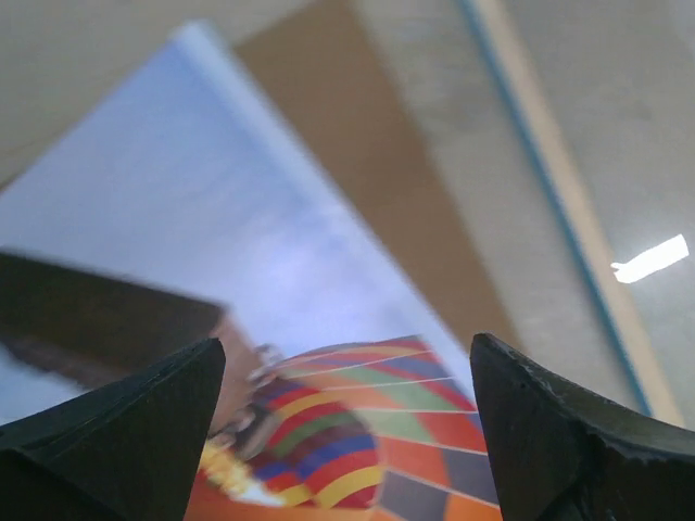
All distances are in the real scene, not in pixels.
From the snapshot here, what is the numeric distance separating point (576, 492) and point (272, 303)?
25.0 centimetres

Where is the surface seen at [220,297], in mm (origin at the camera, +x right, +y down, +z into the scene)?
(-83, 25, 310)

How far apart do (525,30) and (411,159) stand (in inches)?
3.92

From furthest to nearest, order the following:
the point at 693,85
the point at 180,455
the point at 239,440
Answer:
the point at 239,440
the point at 693,85
the point at 180,455

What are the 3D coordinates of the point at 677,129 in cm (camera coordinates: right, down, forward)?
(20.1, -8.0, 27.2)

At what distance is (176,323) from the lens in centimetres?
31.5

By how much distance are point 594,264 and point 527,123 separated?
0.326ft

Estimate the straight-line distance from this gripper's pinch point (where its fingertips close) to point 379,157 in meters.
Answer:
0.167

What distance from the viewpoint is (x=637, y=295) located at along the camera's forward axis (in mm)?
290

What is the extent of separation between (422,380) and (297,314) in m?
0.095

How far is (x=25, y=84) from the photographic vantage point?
0.980 ft

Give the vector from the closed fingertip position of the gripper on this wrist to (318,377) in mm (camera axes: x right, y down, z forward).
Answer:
(-19, 52, 167)

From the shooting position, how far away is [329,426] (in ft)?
1.048

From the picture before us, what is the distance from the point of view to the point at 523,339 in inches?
11.83

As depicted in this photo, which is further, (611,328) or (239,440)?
(239,440)

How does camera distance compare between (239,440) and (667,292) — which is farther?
(239,440)

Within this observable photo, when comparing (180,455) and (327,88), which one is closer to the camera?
(180,455)

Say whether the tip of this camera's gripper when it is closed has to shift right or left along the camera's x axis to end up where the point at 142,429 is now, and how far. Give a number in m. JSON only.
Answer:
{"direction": "left", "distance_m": 0.041}

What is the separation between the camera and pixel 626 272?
0.288 m

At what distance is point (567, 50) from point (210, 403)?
27.2 centimetres

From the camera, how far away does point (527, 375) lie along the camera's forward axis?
0.103 meters

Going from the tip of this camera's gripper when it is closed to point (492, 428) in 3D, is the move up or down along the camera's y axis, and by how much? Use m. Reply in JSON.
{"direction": "down", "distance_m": 0.019}

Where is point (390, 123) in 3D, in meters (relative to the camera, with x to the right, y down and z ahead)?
(0.026, -0.084, 0.284)

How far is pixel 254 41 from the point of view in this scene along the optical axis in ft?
0.928

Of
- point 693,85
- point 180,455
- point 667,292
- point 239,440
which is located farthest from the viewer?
point 239,440

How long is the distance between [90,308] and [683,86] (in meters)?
0.400

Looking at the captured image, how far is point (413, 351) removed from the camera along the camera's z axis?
306 millimetres
